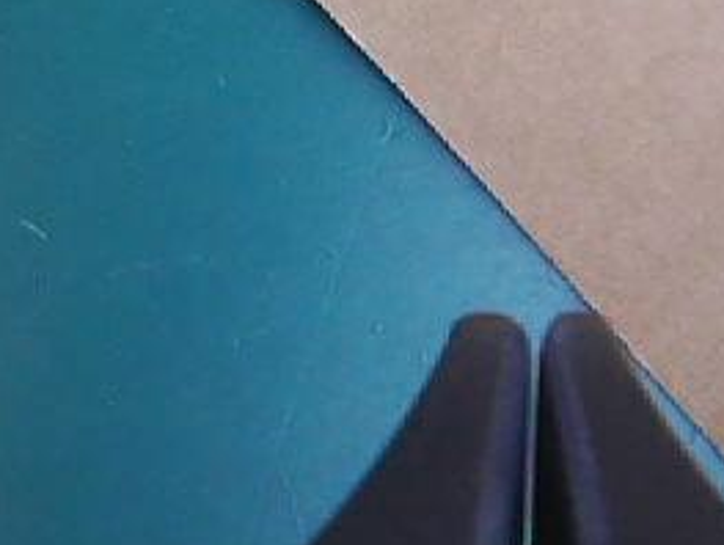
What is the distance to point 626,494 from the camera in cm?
9.0

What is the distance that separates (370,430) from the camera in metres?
0.23

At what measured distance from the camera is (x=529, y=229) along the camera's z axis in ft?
0.76

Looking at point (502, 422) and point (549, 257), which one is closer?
point (502, 422)

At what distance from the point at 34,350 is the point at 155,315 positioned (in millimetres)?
21

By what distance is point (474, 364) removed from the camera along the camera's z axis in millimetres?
108

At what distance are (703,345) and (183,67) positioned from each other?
10.5 cm

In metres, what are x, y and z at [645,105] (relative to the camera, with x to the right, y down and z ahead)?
(0.049, -0.028, 0.231)

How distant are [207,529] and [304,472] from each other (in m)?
0.02

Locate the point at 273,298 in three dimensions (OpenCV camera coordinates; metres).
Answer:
(-0.015, 0.004, 0.238)

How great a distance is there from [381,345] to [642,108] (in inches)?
2.36

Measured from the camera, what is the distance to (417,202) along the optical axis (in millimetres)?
236

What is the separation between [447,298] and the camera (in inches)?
9.11

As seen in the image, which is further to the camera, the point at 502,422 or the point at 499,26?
the point at 499,26

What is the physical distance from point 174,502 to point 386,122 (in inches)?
2.80

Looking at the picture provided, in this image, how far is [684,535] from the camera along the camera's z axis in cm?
8.5

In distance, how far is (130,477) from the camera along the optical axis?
237mm

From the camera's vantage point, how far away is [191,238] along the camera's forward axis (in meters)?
0.24

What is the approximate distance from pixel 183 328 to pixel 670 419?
0.272ft

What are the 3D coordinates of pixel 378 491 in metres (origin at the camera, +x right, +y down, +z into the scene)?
(0.001, 0.014, 0.092)
